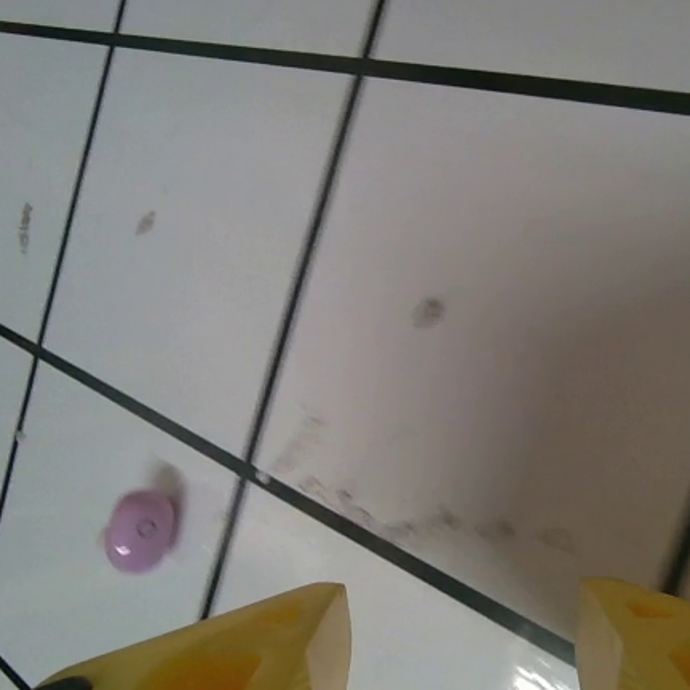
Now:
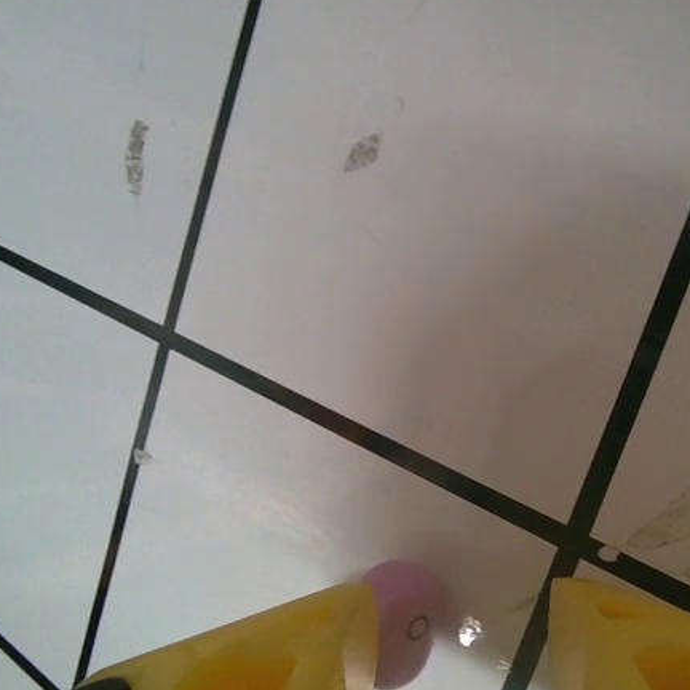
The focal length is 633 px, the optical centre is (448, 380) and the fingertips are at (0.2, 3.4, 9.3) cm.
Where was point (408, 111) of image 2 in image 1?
[169, 197]
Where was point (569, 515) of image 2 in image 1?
[243, 453]
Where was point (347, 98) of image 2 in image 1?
[139, 187]
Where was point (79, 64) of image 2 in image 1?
out of view
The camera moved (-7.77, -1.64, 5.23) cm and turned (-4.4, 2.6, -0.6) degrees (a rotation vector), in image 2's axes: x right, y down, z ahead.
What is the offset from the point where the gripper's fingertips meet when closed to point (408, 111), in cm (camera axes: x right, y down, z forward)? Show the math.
In image 1: (169, 197)
Lens distortion: small
Without the rotation = (169, 197) rotated by (4.4, -2.6, 0.6) degrees = (128, 135)
Shift in x = 128 - 408 = -280 px
Pixels from centre = 128 - 448 = -320 px
Depth = (focal length * move right - pixels from centre * move ahead) / shift = (633 * (-7.77) - (-320) * 5.23) / (-280) = (-4918.41 - (-1673.6)) / (-280) = -3244.81 / (-280) = 11.6 cm
Right of the camera = (x - centre x) * depth / focal length = (408 - 448) * 11.6 / 633 = -0.7 cm
Down from the camera = (y - centre y) * depth / focal length = (111 - 380) * 11.6 / 633 = -4.9 cm
From the fingertips = (right, down, depth) - fingertips = (-0.7, -4.9, 11.6) - (0.2, 3.4, 9.3) = (-0.9, -8.3, 2.3) cm
Between the fingers? no
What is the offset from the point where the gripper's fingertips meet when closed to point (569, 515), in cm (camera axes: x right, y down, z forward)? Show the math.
In image 1: (243, 453)
Lens distortion: small
Without the rotation = (243, 453) rotated by (4.4, -2.6, 0.6) degrees = (212, 403)
Shift in x = 212 - 569 = -357 px
Pixels from centre = 212 - 448 = -236 px
Depth = (focal length * move right - pixels from centre * move ahead) / shift = (633 * (-7.77) - (-236) * 5.23) / (-357) = (-4918.41 - (-1234.28)) / (-357) = -3684.13 / (-357) = 10.3 cm
Right of the camera = (x - centre x) * depth / focal length = (569 - 448) * 10.3 / 633 = 2.0 cm
Down from the camera = (y - centre y) * depth / focal length = (515 - 380) * 10.3 / 633 = 2.2 cm
From the fingertips = (right, down, depth) - fingertips = (2.0, 2.2, 10.3) - (0.2, 3.4, 9.3) = (1.8, -1.2, 1.0) cm
Between the fingers? maybe
